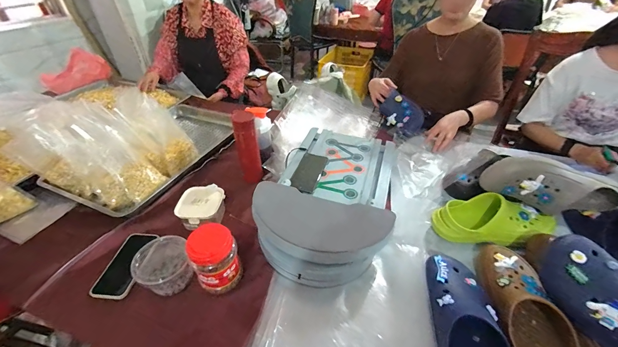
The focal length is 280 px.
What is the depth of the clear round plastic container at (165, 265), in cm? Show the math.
Edge pixels: (130, 271), (193, 271)
True size ≈ 13.9 cm
Size in the image = 193 - 130 = 63 px
Distance = focal length * true size / size in the image = 280 * 13.9 / 63 = 61.8 cm
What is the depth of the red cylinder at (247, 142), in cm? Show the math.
Edge pixels: (241, 110), (253, 183)
True size ≈ 22.5 cm
Size in the image = sqrt((253 - 241)^2 + (183 - 110)^2) = 74 px
Distance = focal length * true size / size in the image = 280 * 22.5 / 74 = 85.1 cm
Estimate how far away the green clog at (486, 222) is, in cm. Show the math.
Edge pixels: (431, 215), (557, 224)
True size ≈ 31.2 cm
Size in the image = sqrt((557 - 431)^2 + (224 - 215)^2) = 126 px
Distance = focal length * true size / size in the image = 280 * 31.2 / 126 = 69.3 cm
